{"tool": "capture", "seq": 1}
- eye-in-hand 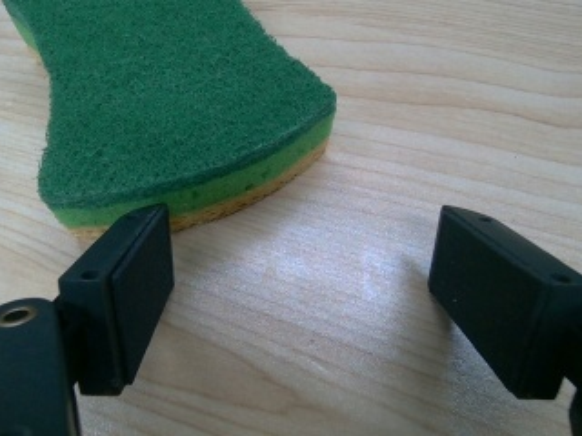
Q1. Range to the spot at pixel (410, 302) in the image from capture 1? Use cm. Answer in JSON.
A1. {"estimate_cm": 10.7}

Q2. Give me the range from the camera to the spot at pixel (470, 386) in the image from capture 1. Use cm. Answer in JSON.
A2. {"estimate_cm": 9.8}

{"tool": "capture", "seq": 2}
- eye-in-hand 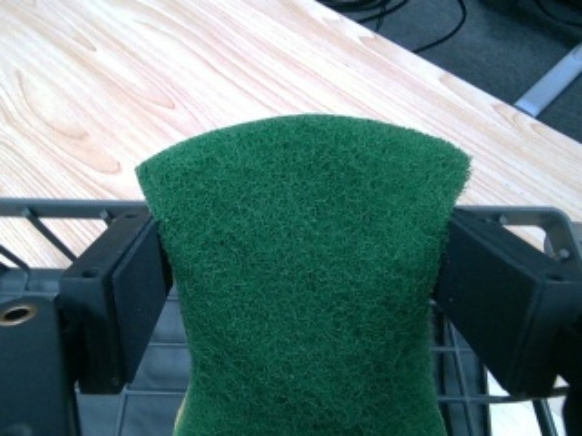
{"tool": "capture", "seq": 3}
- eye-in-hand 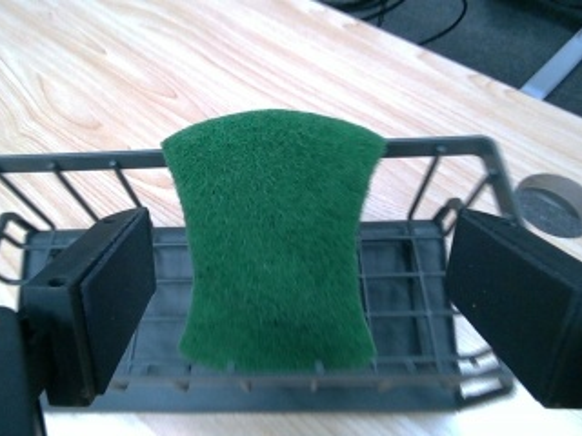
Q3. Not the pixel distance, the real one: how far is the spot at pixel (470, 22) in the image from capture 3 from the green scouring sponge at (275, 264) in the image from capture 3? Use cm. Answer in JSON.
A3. {"estimate_cm": 162.0}

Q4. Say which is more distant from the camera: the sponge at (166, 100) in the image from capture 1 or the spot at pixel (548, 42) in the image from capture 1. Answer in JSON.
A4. {"estimate": "spot at pixel (548, 42) in the image from capture 1"}

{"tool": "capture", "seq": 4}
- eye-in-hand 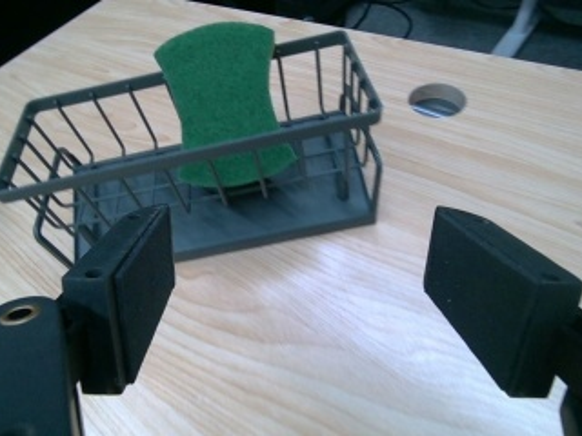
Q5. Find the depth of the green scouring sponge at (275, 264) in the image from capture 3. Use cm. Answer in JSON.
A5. {"estimate_cm": 13.7}

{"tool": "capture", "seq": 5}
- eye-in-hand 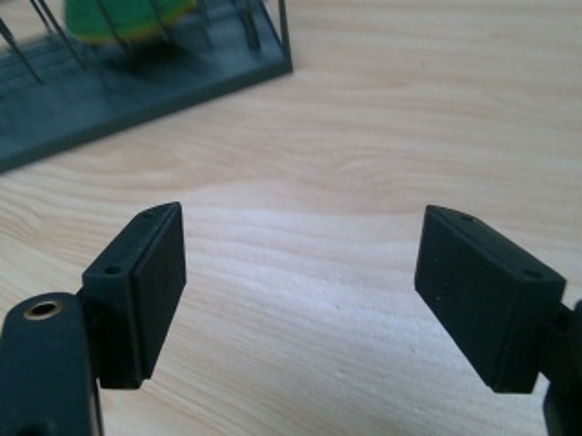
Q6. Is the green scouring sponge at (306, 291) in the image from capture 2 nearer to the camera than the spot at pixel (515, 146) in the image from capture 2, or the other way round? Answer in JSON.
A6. {"estimate": "green scouring sponge at (306, 291) in the image from capture 2"}

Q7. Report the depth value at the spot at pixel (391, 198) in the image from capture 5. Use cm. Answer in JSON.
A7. {"estimate_cm": 20.1}

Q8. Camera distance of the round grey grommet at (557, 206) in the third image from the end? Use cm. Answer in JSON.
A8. {"estimate_cm": 27.3}

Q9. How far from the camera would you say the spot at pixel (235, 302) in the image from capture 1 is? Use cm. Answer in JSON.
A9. {"estimate_cm": 10.4}

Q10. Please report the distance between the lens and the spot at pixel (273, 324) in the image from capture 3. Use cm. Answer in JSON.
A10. {"estimate_cm": 13.9}

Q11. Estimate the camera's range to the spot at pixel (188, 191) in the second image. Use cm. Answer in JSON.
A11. {"estimate_cm": 8.6}

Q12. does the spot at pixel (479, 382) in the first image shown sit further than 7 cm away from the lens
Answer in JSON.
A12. {"estimate": true}

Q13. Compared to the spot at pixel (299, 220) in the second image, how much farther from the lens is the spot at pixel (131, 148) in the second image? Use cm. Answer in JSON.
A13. {"estimate_cm": 18.4}

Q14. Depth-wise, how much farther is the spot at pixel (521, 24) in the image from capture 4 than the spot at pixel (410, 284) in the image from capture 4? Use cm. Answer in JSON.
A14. {"estimate_cm": 118.7}

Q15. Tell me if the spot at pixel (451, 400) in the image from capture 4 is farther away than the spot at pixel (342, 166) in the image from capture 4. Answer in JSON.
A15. {"estimate": false}

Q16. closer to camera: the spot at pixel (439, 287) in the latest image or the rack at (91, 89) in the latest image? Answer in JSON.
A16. {"estimate": "spot at pixel (439, 287) in the latest image"}

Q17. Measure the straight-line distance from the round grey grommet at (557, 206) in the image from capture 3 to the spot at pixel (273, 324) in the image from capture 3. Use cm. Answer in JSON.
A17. {"estimate_cm": 23.2}

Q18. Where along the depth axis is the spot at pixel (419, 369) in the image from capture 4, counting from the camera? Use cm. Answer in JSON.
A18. {"estimate_cm": 23.3}

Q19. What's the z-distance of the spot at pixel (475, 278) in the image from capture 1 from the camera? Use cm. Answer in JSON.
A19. {"estimate_cm": 7.9}

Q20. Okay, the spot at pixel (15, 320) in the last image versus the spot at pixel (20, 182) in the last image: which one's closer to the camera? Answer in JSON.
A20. {"estimate": "spot at pixel (15, 320) in the last image"}

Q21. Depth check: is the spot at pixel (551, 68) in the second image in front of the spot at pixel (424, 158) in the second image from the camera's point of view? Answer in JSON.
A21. {"estimate": false}

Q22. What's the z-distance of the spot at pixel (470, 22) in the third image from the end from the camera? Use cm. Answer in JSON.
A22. {"estimate_cm": 144.1}

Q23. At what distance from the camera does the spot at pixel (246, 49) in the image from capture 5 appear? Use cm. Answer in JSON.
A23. {"estimate_cm": 28.1}

